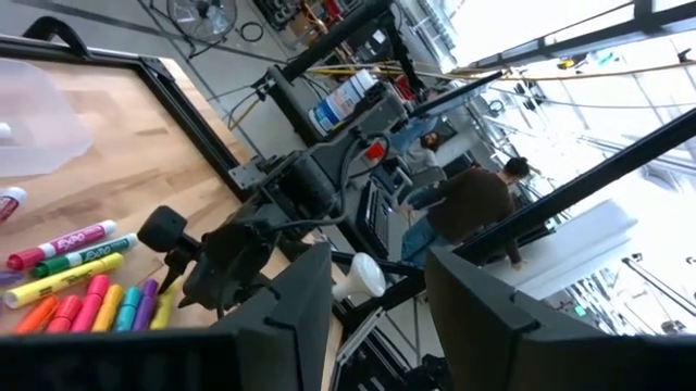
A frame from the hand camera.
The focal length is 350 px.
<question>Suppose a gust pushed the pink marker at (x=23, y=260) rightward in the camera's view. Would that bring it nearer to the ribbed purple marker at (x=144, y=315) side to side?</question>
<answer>yes</answer>
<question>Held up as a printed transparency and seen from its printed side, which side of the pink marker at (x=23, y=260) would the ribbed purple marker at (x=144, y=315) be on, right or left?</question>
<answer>right</answer>
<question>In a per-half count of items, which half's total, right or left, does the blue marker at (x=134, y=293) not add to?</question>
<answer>right</answer>
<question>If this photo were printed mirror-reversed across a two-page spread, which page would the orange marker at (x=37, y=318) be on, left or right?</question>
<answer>right</answer>
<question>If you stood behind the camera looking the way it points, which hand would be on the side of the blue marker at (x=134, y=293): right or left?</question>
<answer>left</answer>
